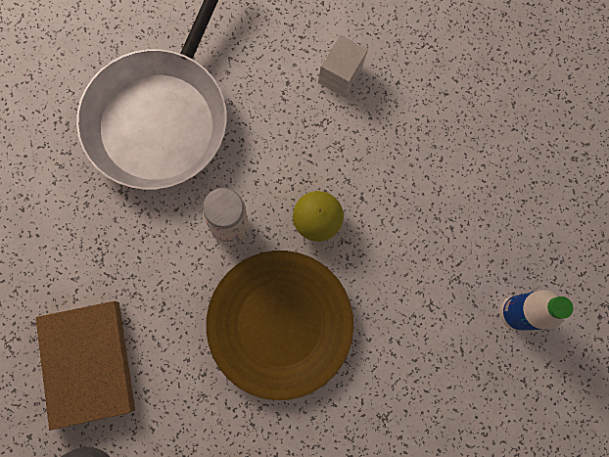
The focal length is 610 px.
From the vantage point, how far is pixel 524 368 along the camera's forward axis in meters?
0.980

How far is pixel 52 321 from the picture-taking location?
0.923 m

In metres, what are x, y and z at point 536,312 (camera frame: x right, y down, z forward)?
(0.328, 0.119, 0.873)

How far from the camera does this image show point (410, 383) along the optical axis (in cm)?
96.6

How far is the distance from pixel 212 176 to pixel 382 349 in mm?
393

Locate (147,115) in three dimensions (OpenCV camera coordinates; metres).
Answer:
(-0.265, -0.190, 1.020)

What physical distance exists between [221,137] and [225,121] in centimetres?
2.7

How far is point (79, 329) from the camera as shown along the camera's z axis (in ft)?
3.027

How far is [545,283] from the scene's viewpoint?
100.7 cm

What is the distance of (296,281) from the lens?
0.980 metres

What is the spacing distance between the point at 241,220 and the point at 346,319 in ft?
0.772

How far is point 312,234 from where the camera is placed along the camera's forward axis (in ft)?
3.094

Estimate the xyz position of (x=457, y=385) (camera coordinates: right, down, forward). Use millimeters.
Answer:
(241, 246, 969)

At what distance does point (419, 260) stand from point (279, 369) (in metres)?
0.286

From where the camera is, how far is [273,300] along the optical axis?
3.196 ft

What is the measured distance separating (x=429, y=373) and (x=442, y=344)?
4.9 centimetres

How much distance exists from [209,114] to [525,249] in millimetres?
574

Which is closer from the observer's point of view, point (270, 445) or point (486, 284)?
point (270, 445)

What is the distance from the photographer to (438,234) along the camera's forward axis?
101.3 centimetres
